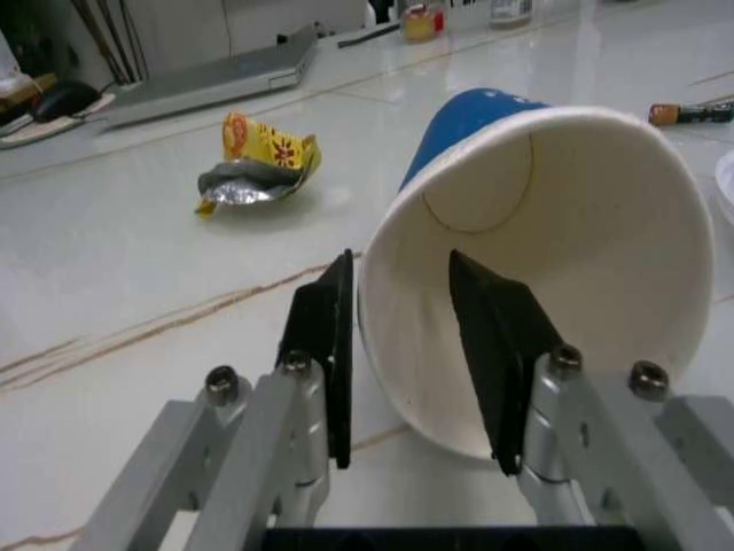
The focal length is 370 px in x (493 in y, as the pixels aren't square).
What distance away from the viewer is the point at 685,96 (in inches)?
11.02

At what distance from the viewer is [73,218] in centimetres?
34.6

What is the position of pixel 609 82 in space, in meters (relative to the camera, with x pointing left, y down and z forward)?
(-0.219, -0.129, 0.323)

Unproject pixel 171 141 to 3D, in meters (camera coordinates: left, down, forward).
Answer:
(0.225, -0.121, 0.440)

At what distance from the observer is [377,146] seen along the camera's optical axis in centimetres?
32.3

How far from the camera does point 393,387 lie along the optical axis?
0.12m

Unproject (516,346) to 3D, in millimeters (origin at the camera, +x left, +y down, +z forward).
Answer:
(-38, 12, 90)

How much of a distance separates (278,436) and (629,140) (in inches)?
3.97

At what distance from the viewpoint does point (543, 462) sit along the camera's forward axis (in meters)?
0.09

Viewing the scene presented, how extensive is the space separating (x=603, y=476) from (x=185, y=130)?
50.3 cm

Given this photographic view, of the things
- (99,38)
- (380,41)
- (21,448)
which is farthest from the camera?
(99,38)

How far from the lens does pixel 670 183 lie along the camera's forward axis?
91 millimetres

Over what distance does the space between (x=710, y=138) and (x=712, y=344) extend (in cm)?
15.5

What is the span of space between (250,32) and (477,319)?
243.1 cm

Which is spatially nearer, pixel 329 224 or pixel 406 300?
pixel 406 300

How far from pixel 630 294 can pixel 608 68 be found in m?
0.31

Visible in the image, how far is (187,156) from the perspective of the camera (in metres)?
0.40

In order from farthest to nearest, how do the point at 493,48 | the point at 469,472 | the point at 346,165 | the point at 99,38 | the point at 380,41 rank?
1. the point at 99,38
2. the point at 380,41
3. the point at 493,48
4. the point at 346,165
5. the point at 469,472

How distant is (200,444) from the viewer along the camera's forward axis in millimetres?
81

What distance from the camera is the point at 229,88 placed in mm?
491

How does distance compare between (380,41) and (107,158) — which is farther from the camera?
(380,41)

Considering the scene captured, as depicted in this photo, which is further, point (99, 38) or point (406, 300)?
point (99, 38)

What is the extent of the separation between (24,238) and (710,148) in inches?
21.21
